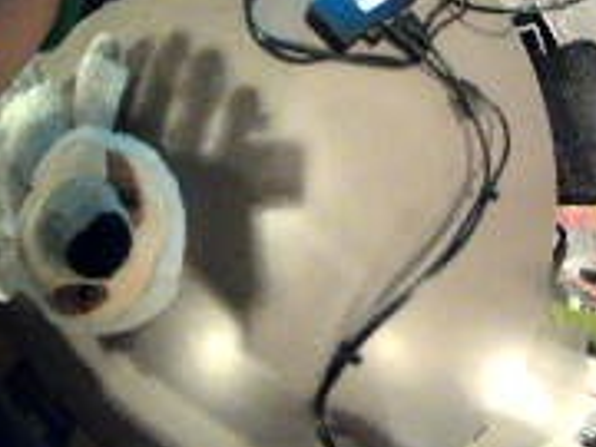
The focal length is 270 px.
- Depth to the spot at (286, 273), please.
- 15.8 centimetres
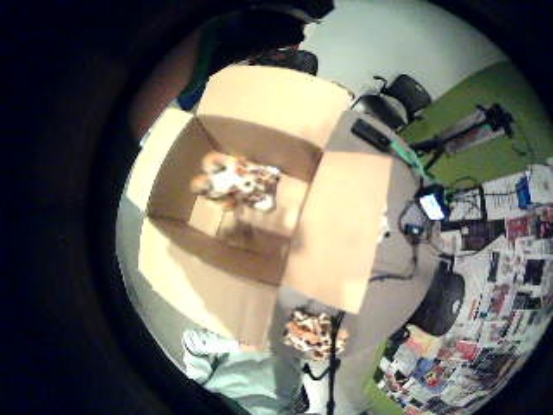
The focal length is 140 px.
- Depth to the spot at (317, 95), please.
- 17.8 centimetres
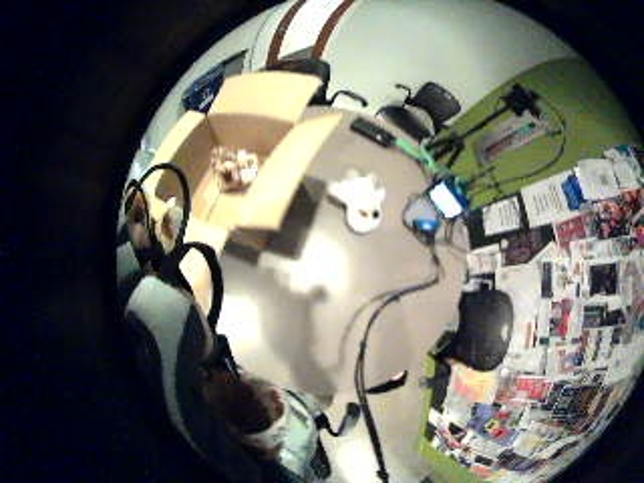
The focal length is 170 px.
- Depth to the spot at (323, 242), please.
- 34.8 centimetres
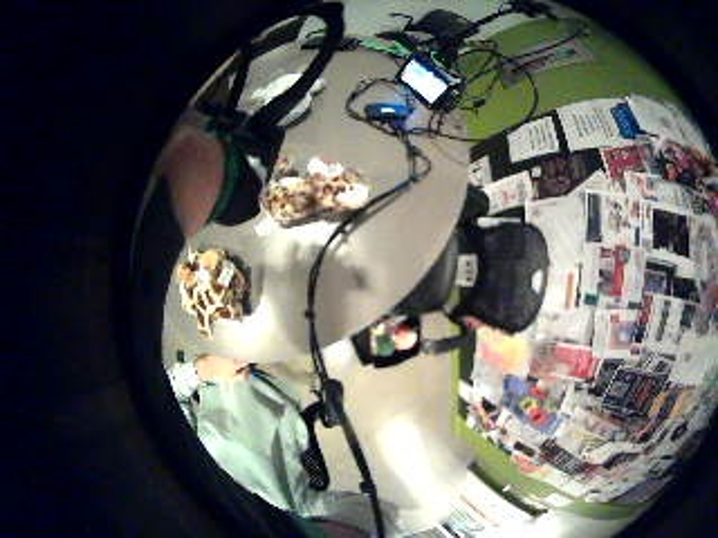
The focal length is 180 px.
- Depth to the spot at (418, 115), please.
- 33.6 centimetres
